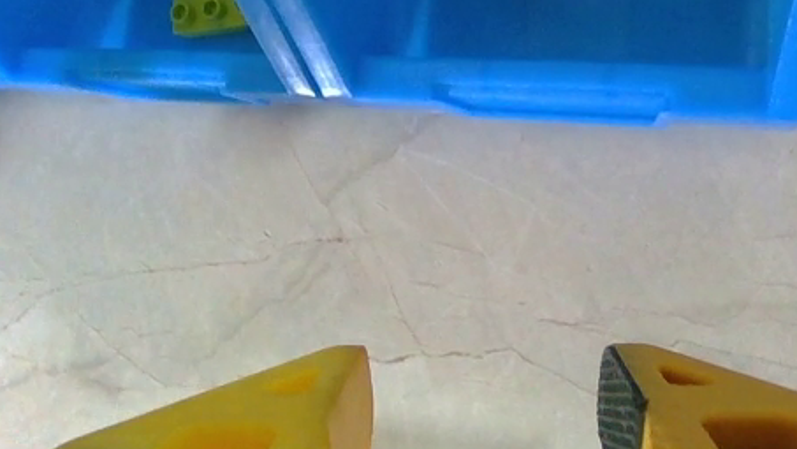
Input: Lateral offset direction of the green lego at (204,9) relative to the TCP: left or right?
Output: left
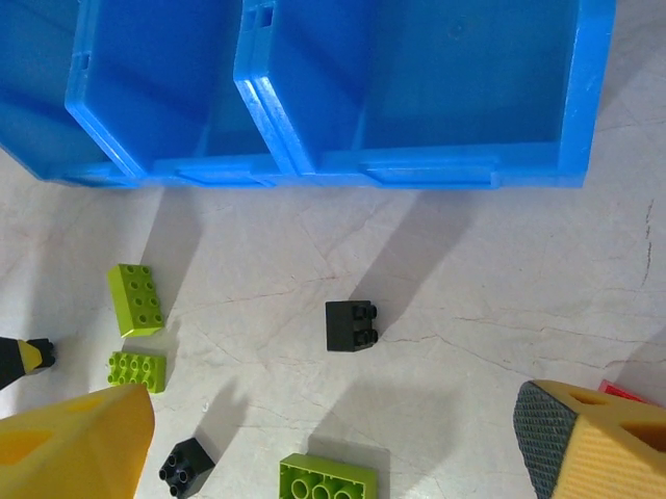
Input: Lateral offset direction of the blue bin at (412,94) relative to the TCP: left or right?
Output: right
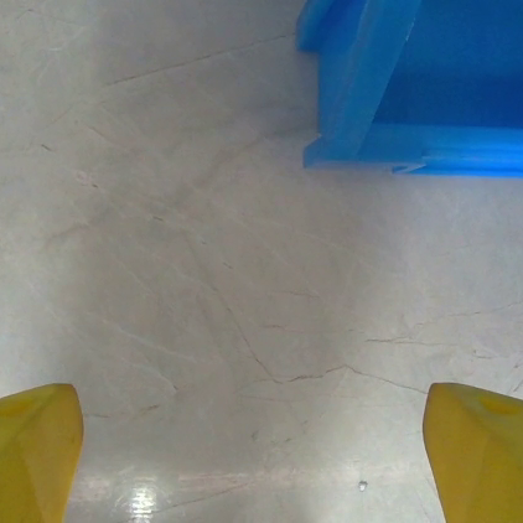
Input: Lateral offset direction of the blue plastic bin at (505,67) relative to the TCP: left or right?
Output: right
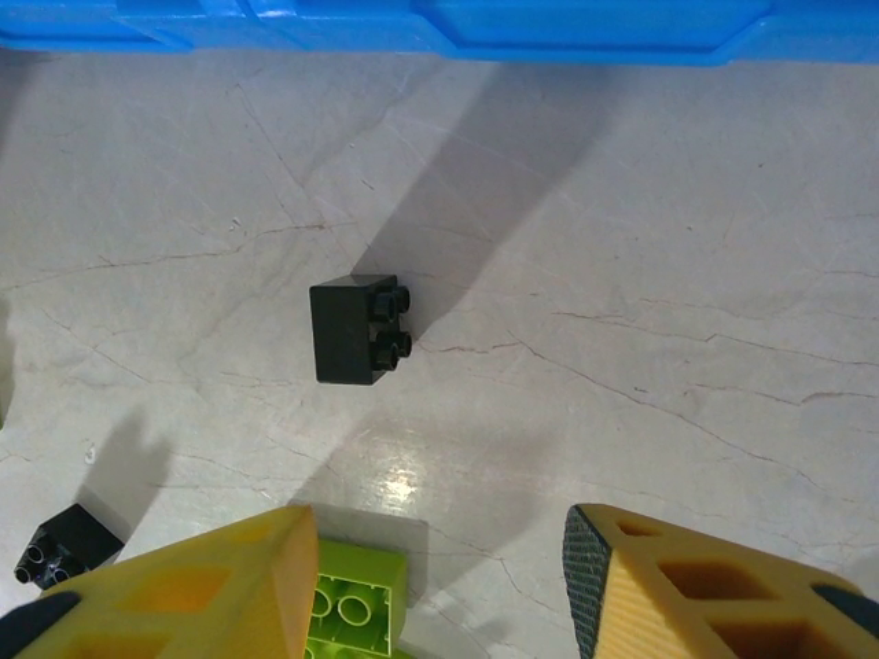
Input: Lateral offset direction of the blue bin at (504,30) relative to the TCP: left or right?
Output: right
